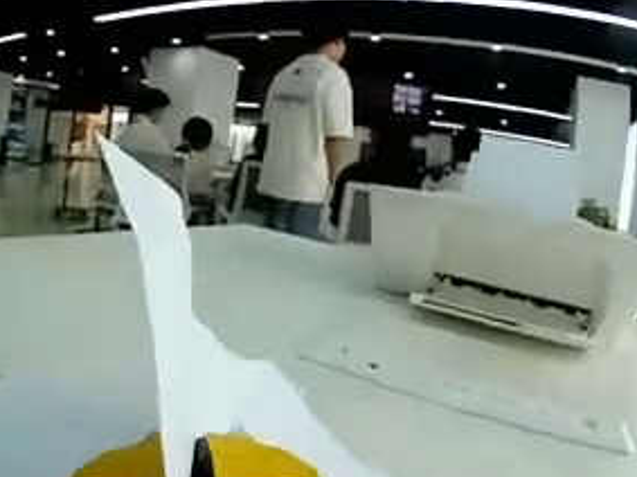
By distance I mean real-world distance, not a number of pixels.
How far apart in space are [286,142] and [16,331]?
6.316 feet

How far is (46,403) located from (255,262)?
52.1cm

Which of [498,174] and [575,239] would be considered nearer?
[575,239]

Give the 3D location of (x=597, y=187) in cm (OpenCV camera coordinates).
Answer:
(336.2, -53.6, 488.9)

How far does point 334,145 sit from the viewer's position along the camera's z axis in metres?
2.157

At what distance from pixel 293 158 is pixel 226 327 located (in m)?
1.779

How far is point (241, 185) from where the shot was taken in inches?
105.15

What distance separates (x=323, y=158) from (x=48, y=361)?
1.966m

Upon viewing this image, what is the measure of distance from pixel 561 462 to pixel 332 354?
21.8 cm

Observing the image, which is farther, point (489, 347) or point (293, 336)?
point (489, 347)

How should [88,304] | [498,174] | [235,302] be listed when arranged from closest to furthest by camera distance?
[88,304] < [235,302] < [498,174]

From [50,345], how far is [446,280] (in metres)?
0.530

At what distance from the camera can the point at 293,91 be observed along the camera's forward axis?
6.965ft

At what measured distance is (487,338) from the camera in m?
0.534

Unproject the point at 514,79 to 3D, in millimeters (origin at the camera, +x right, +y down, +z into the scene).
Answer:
(2634, -1951, 5540)

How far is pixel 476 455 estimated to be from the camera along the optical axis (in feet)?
0.886

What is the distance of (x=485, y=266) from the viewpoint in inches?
25.03

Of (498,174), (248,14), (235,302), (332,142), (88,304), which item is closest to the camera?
(88,304)

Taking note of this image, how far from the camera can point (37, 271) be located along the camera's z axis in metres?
0.446

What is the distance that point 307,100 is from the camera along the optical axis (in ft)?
6.887

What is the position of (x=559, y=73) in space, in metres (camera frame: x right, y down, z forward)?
(3.231, -2.006, 5.298)

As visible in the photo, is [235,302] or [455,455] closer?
[455,455]

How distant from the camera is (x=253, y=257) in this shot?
0.762 m
